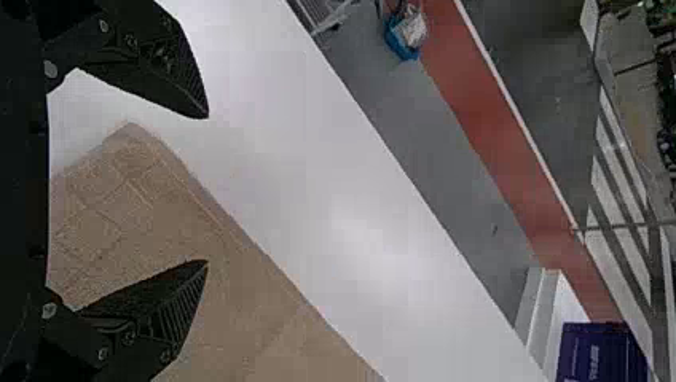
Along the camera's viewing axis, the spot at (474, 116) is 7.9 feet out.
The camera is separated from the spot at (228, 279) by 0.9 feet.
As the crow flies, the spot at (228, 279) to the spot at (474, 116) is 8.0 feet.
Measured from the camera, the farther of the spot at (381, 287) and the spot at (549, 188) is the spot at (549, 188).
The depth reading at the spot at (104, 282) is 0.8 feet.
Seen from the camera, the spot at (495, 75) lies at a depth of 9.1 feet.
